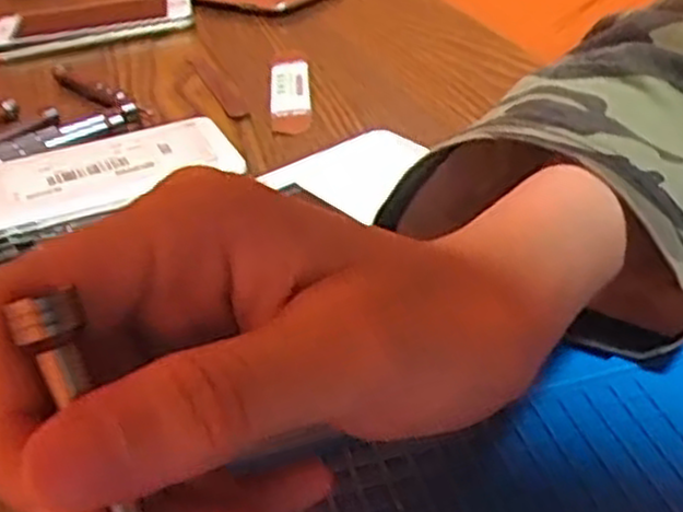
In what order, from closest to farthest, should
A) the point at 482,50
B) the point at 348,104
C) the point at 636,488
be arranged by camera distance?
1. the point at 636,488
2. the point at 348,104
3. the point at 482,50

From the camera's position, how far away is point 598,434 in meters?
0.235

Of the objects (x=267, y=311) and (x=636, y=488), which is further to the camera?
(x=636, y=488)

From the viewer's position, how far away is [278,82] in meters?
0.486

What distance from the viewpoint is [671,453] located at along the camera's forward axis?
228mm

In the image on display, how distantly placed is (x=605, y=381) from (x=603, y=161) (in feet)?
0.209

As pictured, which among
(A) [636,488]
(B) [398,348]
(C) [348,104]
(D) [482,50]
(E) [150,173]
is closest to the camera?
(B) [398,348]

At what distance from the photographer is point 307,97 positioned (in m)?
0.458

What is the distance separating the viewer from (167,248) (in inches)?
5.81

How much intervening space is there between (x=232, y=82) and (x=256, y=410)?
39.3 cm

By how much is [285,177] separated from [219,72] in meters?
0.171

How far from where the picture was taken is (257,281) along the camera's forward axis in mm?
153

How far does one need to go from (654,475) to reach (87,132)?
0.324 meters

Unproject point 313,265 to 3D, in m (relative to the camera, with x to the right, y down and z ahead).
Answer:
(-0.005, 0.002, 0.157)

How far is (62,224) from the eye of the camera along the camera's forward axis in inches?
14.04

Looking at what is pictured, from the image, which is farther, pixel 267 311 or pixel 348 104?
pixel 348 104

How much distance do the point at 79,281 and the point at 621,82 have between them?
19.7 centimetres

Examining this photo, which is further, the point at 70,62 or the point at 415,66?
the point at 70,62

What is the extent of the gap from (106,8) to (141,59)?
0.065m

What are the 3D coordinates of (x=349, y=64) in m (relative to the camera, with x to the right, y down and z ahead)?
(0.004, -0.112, 0.504)

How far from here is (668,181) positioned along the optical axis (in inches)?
9.54

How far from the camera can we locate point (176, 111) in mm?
482

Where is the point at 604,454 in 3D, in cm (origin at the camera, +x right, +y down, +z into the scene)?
(7.0, 5.3, 23.0)
